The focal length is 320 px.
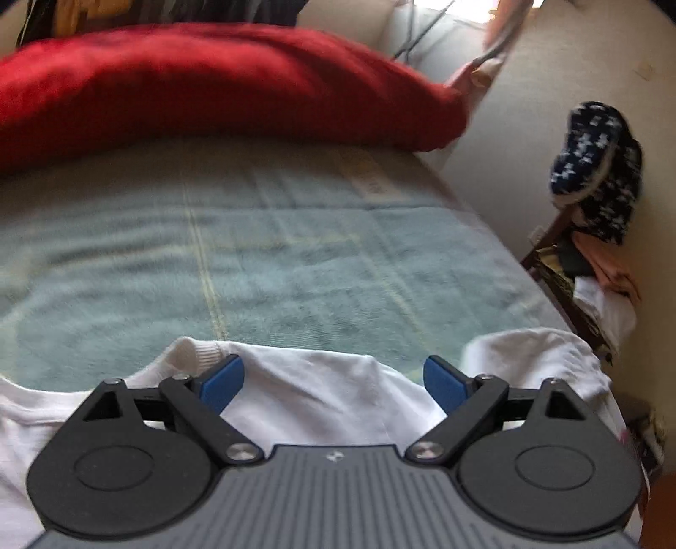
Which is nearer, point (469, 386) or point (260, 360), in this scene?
point (469, 386)

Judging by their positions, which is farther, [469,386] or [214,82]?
[214,82]

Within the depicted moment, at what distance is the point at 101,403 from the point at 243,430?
93mm

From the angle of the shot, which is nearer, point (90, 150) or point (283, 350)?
point (283, 350)

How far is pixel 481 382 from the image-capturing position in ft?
0.310

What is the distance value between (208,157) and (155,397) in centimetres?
30.8

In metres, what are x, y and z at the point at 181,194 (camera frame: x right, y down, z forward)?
(-0.144, -0.084, 0.263)

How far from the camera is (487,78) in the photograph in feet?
3.933

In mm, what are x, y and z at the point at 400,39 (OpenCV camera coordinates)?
(454, -1693, 1653)

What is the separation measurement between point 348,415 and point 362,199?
0.262 metres

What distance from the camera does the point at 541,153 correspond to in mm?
1058

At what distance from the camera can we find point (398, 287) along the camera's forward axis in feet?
0.938

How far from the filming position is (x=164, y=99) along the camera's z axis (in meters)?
0.271

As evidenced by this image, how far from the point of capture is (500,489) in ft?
0.149

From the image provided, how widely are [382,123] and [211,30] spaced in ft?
1.249

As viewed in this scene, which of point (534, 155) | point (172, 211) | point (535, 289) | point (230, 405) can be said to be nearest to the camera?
point (230, 405)

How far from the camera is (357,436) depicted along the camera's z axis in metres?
0.171

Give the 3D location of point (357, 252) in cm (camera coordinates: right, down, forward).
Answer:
(2.1, -3.0, 29.8)

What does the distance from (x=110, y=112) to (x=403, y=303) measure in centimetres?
37.1

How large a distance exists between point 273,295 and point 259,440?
0.108 m

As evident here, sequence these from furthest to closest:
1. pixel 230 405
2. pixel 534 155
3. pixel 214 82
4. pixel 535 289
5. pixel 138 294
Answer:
pixel 534 155 > pixel 535 289 > pixel 214 82 > pixel 138 294 > pixel 230 405

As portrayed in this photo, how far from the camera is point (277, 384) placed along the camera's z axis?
17.5cm

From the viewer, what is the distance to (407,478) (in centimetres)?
5.3
